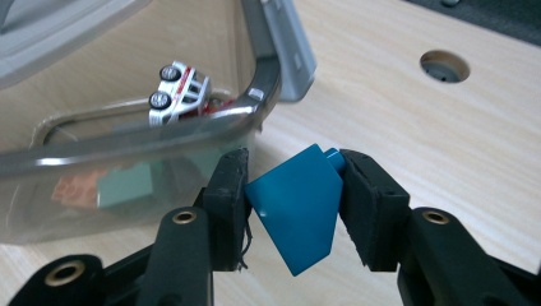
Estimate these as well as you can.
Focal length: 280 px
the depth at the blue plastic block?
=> About 0.09 m.
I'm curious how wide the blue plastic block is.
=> roughly 0.03 m
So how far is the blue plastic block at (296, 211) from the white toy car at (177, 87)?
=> Looks like 0.17 m.
